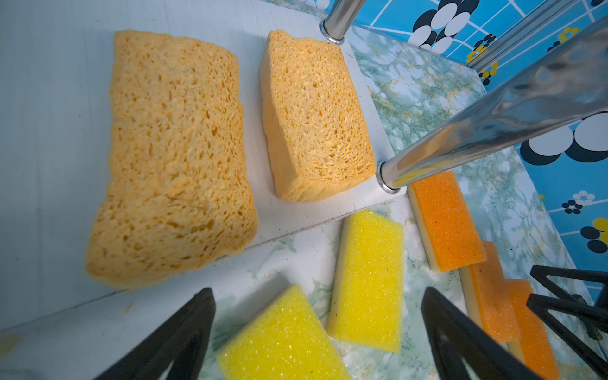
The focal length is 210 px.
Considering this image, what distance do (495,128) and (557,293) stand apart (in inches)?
11.93

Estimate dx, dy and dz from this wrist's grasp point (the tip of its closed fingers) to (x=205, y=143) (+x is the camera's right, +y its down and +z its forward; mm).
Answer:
(-52, -65, 6)

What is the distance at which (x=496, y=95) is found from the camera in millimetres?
122

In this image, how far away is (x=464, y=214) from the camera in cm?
28.3

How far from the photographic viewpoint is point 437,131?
0.502 ft

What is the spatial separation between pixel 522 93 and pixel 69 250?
22.6 centimetres

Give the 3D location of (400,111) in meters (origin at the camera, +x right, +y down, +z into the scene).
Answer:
(0.141, -0.102, 0.365)

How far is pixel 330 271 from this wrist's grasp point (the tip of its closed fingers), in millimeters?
124

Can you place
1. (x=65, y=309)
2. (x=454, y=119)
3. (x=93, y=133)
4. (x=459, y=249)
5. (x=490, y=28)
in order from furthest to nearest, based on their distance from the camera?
(x=490, y=28)
(x=459, y=249)
(x=454, y=119)
(x=93, y=133)
(x=65, y=309)

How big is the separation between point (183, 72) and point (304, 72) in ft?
0.242

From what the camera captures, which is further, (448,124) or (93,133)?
(448,124)

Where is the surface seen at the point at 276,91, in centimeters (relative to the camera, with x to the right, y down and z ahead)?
(-2.5, -4.7, 12.9)

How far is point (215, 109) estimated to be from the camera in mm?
108

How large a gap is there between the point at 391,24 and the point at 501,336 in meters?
0.539

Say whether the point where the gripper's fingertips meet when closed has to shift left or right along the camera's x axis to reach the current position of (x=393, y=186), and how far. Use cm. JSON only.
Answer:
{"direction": "right", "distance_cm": 6.7}

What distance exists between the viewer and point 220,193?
0.096 meters

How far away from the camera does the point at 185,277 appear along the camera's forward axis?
15.8cm

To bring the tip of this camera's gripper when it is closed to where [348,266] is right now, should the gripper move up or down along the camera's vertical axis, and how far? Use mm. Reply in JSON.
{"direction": "down", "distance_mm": 28}

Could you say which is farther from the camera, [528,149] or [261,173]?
[528,149]

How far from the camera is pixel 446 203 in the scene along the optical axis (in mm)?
285

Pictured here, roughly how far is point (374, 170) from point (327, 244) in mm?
105

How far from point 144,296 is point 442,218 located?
0.309 metres

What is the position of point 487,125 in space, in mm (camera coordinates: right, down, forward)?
(100, -27, 126)

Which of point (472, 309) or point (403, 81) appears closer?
point (472, 309)

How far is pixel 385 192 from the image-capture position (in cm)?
19.0

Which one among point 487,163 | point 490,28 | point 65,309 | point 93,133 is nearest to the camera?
point 65,309

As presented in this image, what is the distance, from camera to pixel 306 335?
162mm
